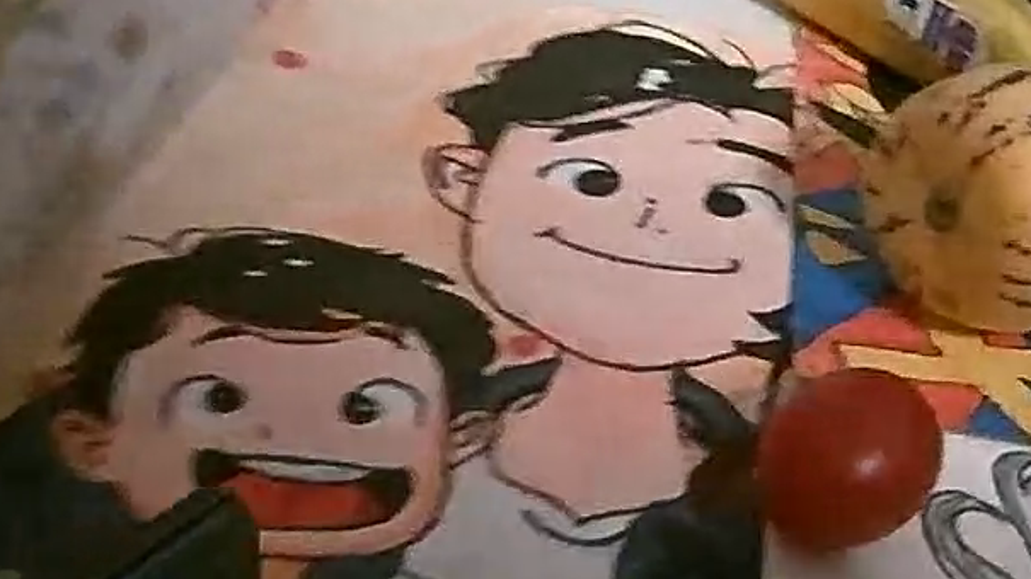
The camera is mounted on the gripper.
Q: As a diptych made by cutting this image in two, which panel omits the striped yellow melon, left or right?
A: left
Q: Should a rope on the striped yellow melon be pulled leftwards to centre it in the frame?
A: yes
